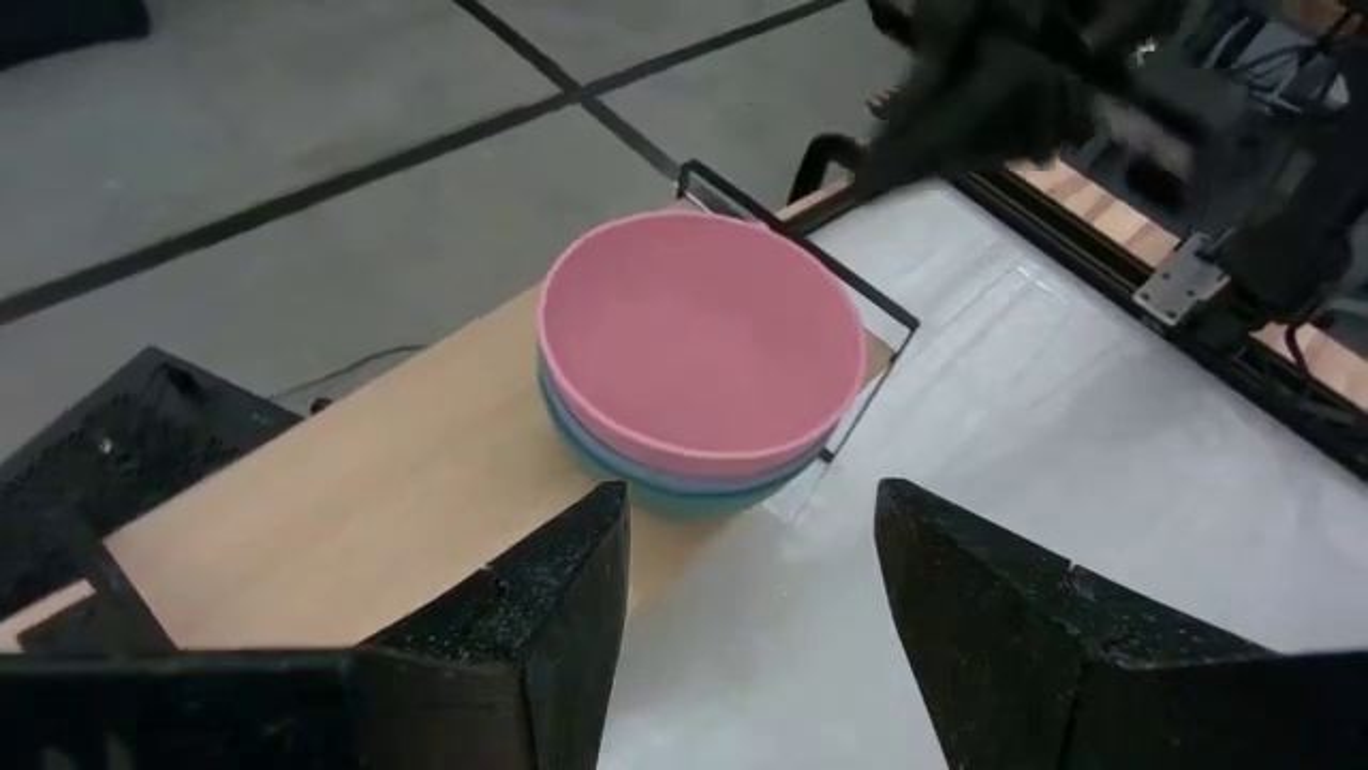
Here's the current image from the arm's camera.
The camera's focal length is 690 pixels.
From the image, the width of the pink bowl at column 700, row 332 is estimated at 146 mm.
